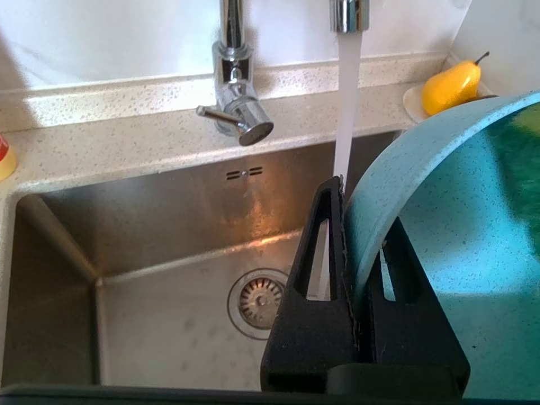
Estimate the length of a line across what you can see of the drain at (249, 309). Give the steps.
Real span: about 10.5 cm
Opposite edges: (242, 333), (264, 268)
Span in the image = sqrt((264 - 242)^2 + (333 - 268)^2) = 69 px
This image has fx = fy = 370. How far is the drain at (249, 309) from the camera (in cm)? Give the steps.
Distance from the camera = focal length * real span / span in the image = 370 * 10.5 / 69 = 56.3 cm
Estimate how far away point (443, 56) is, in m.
0.616
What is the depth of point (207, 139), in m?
0.461
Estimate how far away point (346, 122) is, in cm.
26.8
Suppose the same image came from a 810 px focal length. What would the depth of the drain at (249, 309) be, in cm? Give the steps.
Distance from the camera = focal length * real span / span in the image = 810 * 10.5 / 69 = 123.3 cm
